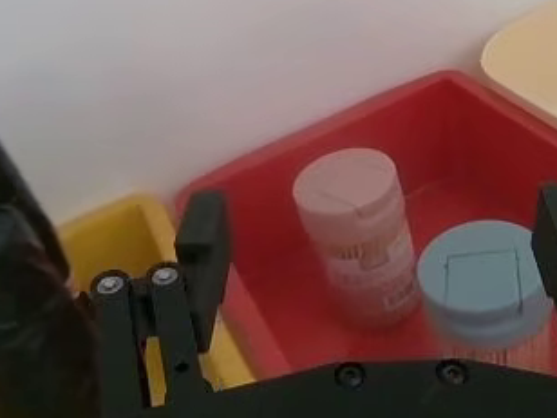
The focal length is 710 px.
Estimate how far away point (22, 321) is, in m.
0.211
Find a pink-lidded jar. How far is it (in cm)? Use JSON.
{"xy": [349, 196], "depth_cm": 32.8}
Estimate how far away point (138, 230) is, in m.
0.384
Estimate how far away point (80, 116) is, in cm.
35.7
